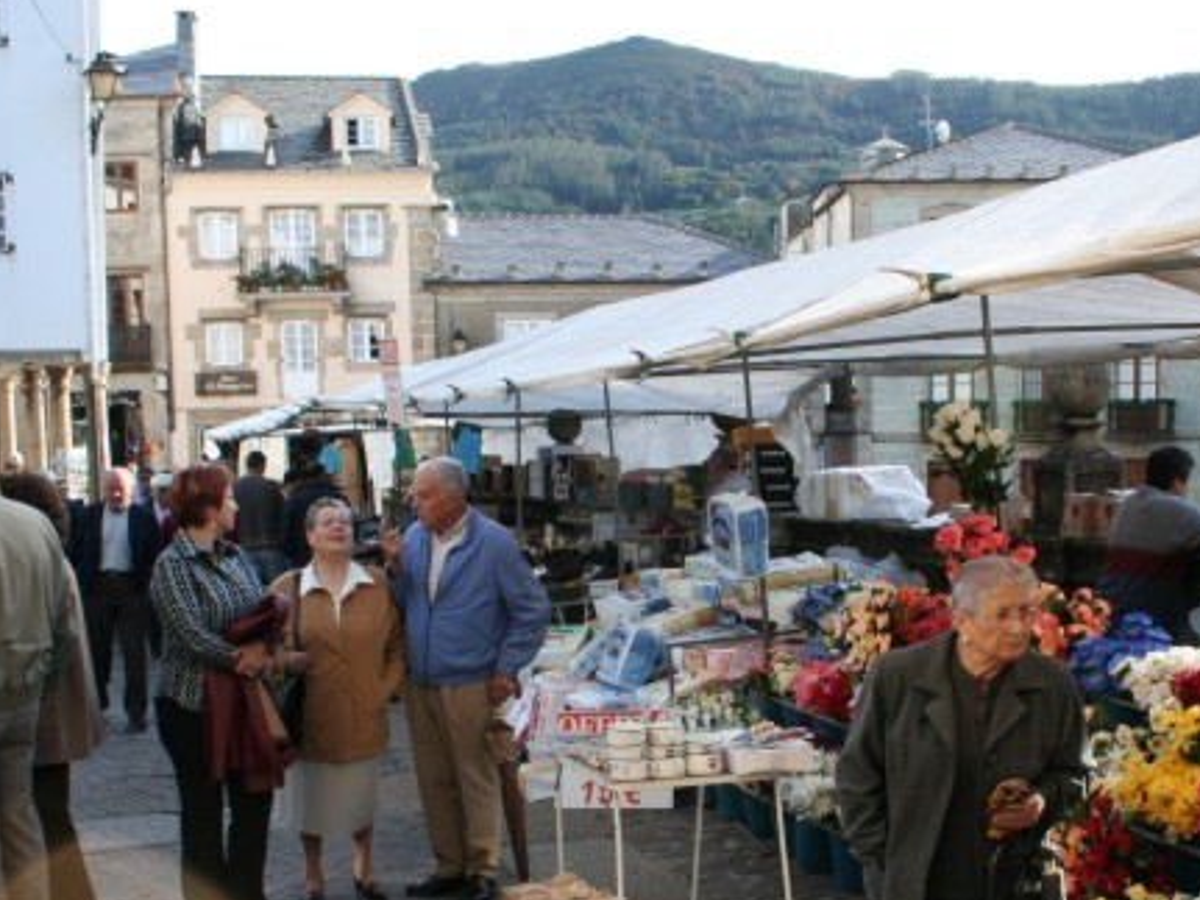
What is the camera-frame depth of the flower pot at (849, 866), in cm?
887.5
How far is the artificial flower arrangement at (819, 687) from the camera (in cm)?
956.2
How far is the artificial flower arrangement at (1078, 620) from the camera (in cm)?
784.4
